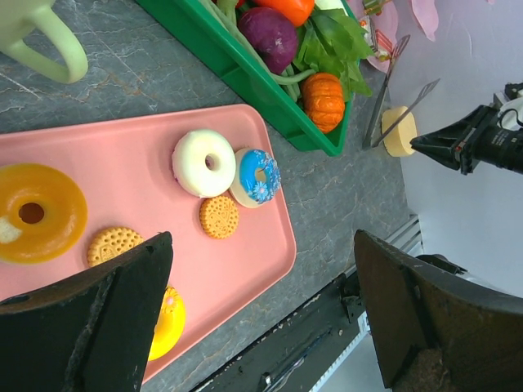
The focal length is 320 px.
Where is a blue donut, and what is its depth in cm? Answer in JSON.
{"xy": [257, 175], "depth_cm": 36.9}
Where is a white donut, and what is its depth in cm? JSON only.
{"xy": [203, 163], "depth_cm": 30.9}
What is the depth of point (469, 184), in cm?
72.3
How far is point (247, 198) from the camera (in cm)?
35.7
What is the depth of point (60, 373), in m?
0.071
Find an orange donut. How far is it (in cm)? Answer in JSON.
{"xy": [33, 214], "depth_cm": 21.3}
